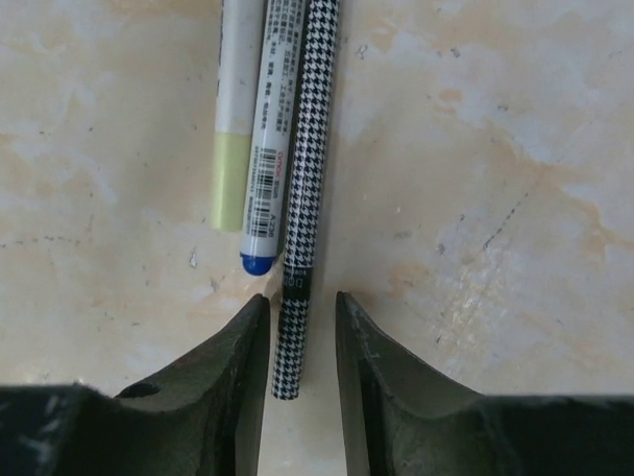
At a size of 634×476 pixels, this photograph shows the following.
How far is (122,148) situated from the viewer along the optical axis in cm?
15.3

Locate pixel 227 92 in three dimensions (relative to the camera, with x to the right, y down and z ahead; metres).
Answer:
(-0.027, -0.044, 0.137)

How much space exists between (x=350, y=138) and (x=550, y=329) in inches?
3.52

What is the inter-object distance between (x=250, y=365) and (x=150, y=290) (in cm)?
7.5

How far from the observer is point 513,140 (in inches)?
5.49

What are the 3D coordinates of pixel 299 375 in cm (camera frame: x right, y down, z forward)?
(-0.6, 4.7, 15.5)

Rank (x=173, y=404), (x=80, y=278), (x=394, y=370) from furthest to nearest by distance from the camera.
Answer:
(x=80, y=278)
(x=394, y=370)
(x=173, y=404)

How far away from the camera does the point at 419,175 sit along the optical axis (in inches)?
5.66

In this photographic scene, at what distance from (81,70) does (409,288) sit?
13.2 centimetres

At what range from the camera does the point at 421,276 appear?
148 mm

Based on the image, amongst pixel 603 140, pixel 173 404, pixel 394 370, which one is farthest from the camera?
pixel 603 140

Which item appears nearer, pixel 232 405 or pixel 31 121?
pixel 232 405

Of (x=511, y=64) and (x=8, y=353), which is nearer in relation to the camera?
(x=511, y=64)

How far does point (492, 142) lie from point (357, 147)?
0.138ft

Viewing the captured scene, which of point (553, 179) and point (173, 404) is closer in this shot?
point (173, 404)

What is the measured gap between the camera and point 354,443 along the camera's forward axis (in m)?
0.094

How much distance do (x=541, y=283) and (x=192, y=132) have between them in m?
0.124

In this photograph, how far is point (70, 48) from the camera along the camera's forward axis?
0.493ft

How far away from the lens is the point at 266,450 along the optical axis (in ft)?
0.530

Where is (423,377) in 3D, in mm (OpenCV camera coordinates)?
(20, 26, 84)

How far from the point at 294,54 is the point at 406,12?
0.121 feet

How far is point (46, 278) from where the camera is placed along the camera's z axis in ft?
0.532

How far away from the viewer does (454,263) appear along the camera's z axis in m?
0.146
